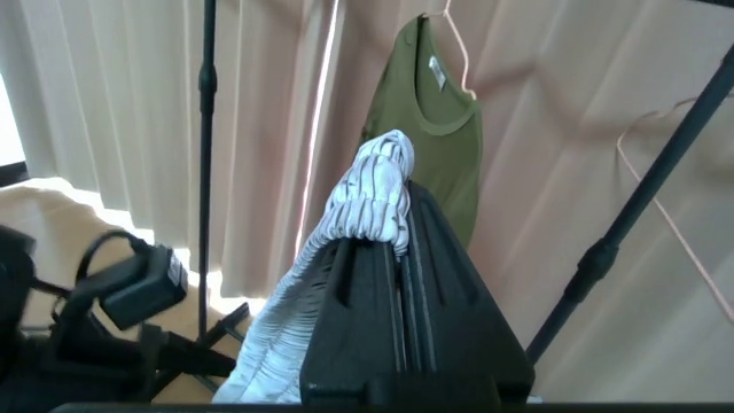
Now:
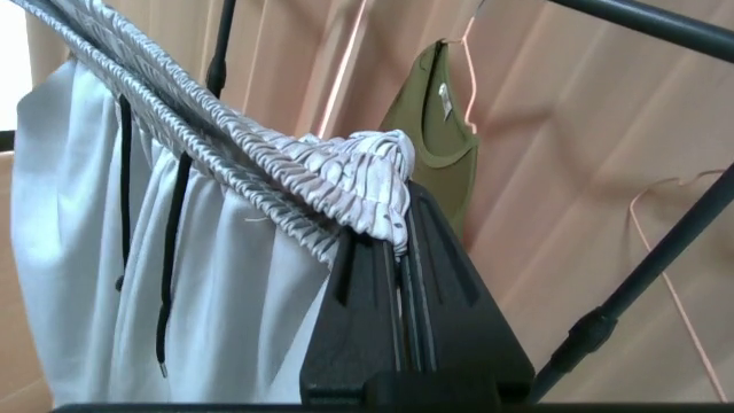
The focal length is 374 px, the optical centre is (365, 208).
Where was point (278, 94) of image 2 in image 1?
[268, 90]
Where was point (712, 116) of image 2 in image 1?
[682, 47]
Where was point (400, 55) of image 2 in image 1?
[381, 34]
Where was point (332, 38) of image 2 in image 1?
[311, 27]
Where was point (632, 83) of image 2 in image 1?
[605, 27]
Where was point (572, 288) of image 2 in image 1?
[574, 227]
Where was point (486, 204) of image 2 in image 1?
[484, 163]
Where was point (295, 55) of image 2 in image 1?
[279, 49]
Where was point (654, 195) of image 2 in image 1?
[637, 131]
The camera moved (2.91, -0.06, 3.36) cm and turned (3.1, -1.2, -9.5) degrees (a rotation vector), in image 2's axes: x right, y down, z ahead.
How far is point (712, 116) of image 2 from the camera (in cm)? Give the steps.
Match in image 1: (682, 47)
Lens distortion: small
Without the rotation = (682, 47) rotated by (-3.1, 1.2, 9.5) degrees = (711, 122)
Shift in y = 122 - 116 = 6 px, too small to triangulate
Estimated depth ≈ 47.6 cm
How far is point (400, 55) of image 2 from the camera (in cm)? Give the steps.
Match in image 1: (381, 34)
Lens distortion: small
Without the rotation = (381, 34) rotated by (-3.1, 1.2, 9.5) degrees = (415, 63)
Shift in x = 415 - 400 = 15 px
Pixels from centre = 415 - 365 = 50 px
Depth = (focal length × move right - pixels from centre × move ahead) / shift = (374 × 2.91 - 50 × 3.36) / 15 = (1088.34 - 168) / 15 = 920.34 / 15 = 61.4 cm
